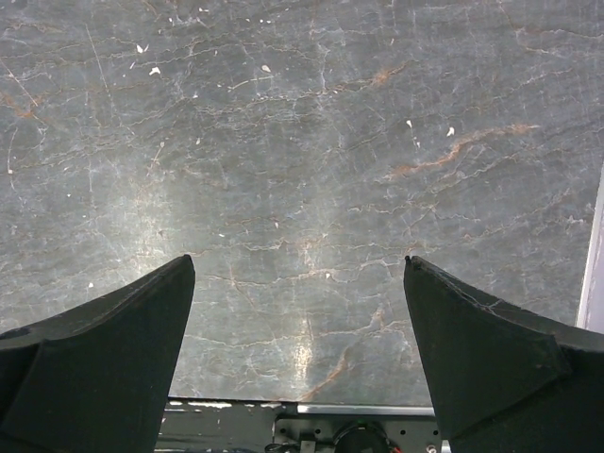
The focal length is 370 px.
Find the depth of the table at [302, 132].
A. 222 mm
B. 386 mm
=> B
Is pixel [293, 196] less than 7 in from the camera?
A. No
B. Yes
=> A
